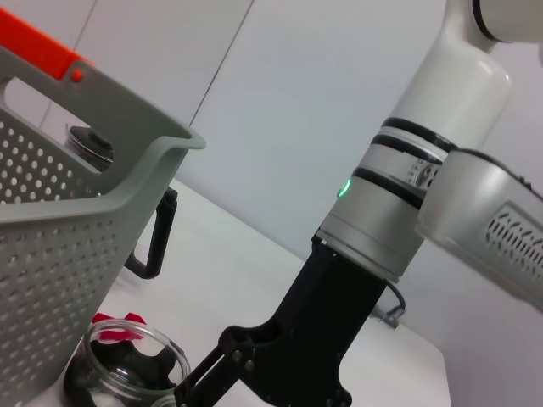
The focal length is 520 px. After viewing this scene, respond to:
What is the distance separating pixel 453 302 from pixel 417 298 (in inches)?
2.23

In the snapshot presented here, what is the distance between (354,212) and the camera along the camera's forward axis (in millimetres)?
327

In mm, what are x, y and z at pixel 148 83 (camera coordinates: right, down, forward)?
(-213, -225, 942)

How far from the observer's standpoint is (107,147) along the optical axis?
1.568ft

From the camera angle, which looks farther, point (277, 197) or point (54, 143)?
point (277, 197)

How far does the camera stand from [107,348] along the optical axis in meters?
0.37

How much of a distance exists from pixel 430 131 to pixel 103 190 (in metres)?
0.22

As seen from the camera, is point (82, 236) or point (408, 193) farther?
point (408, 193)

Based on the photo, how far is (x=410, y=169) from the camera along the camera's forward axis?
318 millimetres

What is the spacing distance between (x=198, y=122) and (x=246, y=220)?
0.20 meters

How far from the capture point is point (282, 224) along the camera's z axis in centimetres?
91.1

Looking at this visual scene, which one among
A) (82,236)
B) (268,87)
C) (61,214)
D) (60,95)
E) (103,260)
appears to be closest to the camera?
(61,214)

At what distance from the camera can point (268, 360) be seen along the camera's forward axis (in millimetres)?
320

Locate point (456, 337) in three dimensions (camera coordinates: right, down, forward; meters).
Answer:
(0.312, 0.214, 0.853)

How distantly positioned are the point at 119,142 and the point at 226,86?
22.89 inches

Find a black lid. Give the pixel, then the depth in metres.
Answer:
(88, 145), 0.467 metres

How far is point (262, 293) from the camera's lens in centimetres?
67.7

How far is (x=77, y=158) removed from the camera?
1.215 ft
